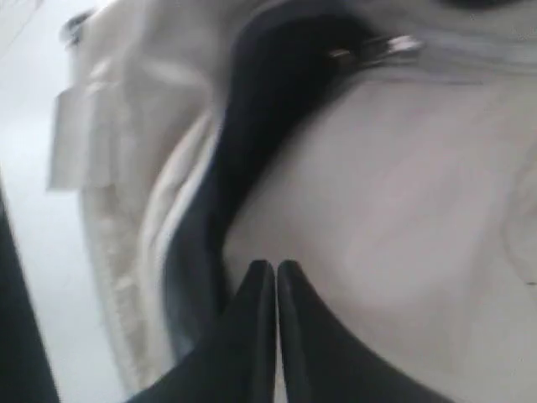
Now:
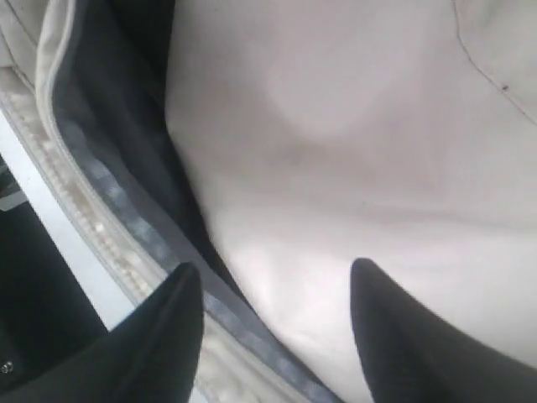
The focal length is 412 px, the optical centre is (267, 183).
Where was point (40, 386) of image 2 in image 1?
on the gripper
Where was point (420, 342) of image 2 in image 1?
on the gripper
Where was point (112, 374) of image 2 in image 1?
on the gripper
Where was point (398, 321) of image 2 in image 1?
on the gripper
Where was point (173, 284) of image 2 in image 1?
on the gripper
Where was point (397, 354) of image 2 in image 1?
on the gripper
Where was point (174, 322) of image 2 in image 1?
on the gripper
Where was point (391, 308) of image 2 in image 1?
on the gripper
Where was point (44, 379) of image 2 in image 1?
on the gripper
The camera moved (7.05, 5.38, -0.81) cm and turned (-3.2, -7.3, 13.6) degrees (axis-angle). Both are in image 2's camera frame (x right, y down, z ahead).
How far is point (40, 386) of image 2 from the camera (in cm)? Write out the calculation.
Same point in image 1: it moves with the camera, so can't triangulate
Estimated depth: about 6.5 cm
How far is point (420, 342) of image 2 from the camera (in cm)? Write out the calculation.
Same point in image 1: it moves with the camera, so can't triangulate
Estimated depth: about 7.5 cm
